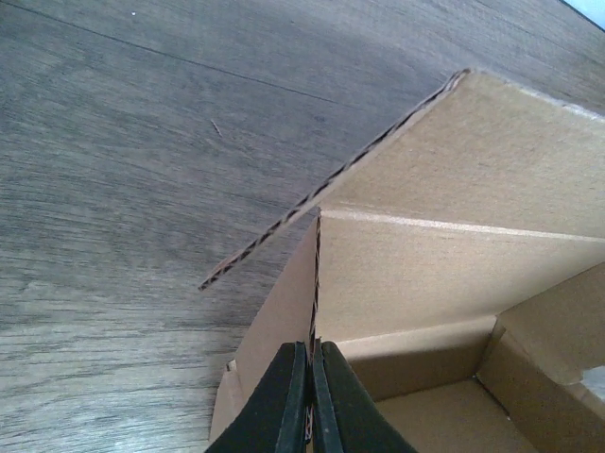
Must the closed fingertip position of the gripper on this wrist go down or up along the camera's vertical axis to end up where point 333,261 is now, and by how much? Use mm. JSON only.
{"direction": "up", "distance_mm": 24}

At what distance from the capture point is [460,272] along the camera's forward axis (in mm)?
154

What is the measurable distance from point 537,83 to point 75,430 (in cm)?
44.3

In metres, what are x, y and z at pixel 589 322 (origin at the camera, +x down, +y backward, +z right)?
(0.047, -0.187, 0.145)

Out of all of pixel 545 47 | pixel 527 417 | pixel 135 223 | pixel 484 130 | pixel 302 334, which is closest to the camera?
pixel 484 130

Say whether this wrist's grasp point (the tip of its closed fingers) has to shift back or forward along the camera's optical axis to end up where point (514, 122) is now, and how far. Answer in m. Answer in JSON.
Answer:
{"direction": "back", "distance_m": 0.017}

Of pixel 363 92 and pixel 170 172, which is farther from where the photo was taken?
pixel 363 92

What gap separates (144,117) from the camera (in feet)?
0.591

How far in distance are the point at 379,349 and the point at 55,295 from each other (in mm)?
163

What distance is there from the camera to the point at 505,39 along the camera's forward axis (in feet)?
1.129

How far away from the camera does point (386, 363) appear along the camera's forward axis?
8.48 inches

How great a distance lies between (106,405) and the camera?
0.153m

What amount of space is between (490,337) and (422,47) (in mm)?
220

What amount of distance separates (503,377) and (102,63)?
11.31 inches

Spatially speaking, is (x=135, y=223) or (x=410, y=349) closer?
(x=135, y=223)

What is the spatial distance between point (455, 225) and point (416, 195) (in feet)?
0.088

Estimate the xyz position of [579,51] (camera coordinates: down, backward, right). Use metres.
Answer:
(-0.201, -0.412, 0.308)

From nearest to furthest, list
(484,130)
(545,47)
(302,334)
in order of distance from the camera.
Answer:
(484,130)
(302,334)
(545,47)

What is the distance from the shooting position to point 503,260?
152 millimetres

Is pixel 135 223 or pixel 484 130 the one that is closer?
pixel 484 130

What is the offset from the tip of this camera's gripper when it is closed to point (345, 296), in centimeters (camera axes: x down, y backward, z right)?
(-0.8, -5.1, 1.5)

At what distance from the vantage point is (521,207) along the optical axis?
0.375ft

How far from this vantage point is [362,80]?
0.251 m

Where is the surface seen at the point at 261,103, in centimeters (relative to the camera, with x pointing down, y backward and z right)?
(-7.3, -21.2, -2.6)

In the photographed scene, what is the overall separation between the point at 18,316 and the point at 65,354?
23mm

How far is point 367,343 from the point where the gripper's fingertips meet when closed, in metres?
0.121

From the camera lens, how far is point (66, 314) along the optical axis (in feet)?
0.499
